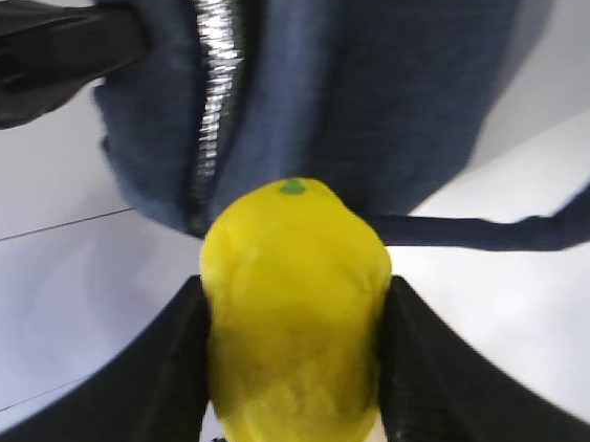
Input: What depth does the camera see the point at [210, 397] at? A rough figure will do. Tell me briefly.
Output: Roughly 11 cm.
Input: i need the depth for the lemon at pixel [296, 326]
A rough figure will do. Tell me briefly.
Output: Somewhere near 10 cm.
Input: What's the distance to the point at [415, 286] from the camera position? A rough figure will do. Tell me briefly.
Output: Roughly 37 cm.
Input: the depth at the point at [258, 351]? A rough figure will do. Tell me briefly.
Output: 10 cm or so.
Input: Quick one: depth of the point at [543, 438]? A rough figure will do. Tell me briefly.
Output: Close to 6 cm.
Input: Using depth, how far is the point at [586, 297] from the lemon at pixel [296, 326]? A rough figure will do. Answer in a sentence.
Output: I'd say 23 cm.
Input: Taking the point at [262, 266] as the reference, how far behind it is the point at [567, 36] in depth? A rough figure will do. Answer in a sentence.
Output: It's 14 cm deeper.
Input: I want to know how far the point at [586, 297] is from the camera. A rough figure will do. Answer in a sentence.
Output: I'd say 27 cm.
